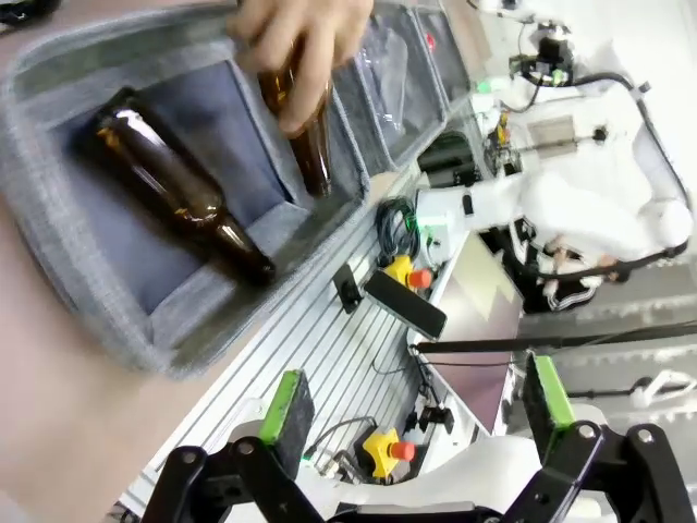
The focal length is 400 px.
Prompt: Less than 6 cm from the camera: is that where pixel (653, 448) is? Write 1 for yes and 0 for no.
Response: 0

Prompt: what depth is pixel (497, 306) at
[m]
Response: 1.182 m

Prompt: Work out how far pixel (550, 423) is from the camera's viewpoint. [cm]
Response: 9.9 cm

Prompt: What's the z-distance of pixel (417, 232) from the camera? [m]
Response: 0.970 m

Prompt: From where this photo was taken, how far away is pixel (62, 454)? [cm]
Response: 20.0 cm

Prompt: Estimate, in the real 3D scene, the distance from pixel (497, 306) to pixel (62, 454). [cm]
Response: 118.5 cm

